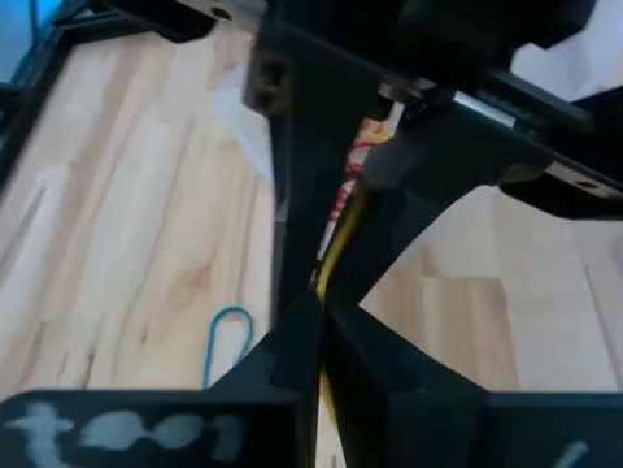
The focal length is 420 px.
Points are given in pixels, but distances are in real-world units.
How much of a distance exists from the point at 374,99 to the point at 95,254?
0.930ft

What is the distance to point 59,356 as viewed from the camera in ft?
0.90

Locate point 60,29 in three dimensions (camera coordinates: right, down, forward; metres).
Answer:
(-0.279, -0.228, 0.450)

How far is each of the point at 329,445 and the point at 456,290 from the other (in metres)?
0.11

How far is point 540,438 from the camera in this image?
38 millimetres

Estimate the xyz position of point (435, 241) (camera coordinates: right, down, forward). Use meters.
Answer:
(0.077, 0.004, 0.267)

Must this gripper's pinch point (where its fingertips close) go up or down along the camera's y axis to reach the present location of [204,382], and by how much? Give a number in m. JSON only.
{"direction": "down", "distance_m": 0.069}

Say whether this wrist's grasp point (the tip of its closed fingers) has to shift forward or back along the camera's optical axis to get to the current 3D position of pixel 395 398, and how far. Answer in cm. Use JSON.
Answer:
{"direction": "back", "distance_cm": 5.1}

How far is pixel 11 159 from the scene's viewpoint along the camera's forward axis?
381mm

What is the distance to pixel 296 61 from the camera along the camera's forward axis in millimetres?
93

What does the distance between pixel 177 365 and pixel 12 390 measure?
11.9 centimetres

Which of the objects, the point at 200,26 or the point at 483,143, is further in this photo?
the point at 200,26

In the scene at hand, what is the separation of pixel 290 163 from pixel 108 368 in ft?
0.75

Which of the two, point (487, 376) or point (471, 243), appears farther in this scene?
point (471, 243)

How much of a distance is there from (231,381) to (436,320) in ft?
0.66

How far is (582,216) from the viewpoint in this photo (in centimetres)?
15.4

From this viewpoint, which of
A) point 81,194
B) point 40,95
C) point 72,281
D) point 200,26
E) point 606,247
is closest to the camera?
point 200,26

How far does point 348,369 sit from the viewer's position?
80 mm

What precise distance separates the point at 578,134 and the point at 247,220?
0.715 ft

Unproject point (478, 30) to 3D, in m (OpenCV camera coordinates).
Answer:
(0.039, -0.048, 0.101)

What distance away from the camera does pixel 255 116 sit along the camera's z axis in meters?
0.35

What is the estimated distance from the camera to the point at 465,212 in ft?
0.90

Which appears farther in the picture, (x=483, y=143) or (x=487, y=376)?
(x=487, y=376)

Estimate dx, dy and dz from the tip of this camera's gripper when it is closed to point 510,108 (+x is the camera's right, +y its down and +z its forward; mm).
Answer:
(48, -53, 3)

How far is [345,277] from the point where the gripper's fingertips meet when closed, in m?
0.01

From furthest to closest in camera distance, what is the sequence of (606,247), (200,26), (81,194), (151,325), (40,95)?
(40,95) → (81,194) → (151,325) → (606,247) → (200,26)

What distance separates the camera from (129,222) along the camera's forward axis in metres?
0.32
